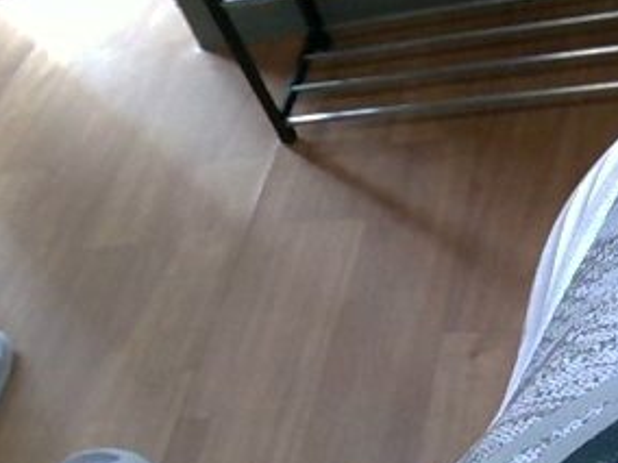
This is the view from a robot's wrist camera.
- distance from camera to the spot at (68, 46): 57.8 inches.
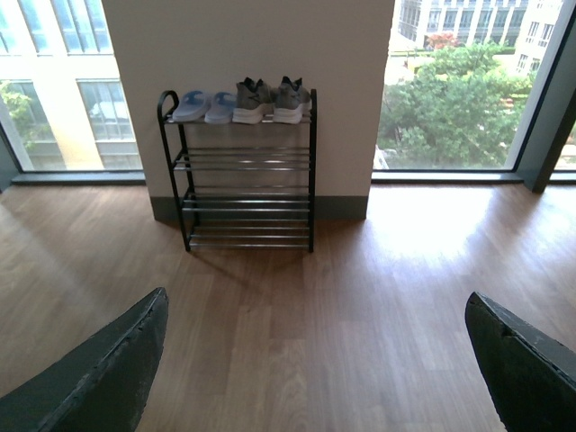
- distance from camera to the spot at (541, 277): 48.2 inches.
